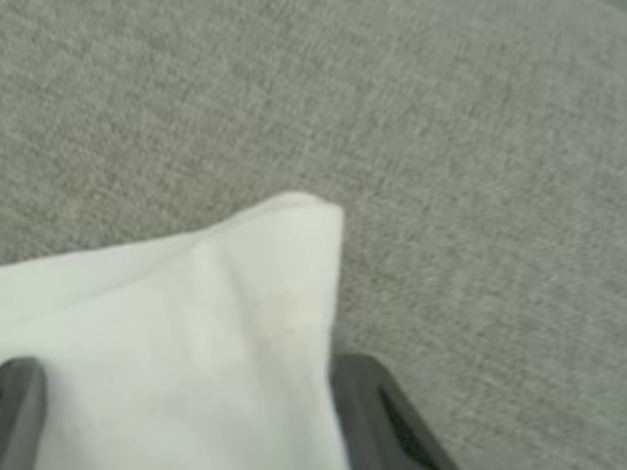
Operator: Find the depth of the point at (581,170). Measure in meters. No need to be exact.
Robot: It's roughly 0.15 m from the lens.
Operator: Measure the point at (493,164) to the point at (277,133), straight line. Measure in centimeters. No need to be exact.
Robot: The distance is about 4 cm.
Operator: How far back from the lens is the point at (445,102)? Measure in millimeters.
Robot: It's roughly 142 mm from the lens.
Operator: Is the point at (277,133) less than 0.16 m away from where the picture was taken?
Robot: yep
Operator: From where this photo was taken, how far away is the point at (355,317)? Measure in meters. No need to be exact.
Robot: Roughly 0.12 m.
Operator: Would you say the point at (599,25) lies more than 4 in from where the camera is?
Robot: yep
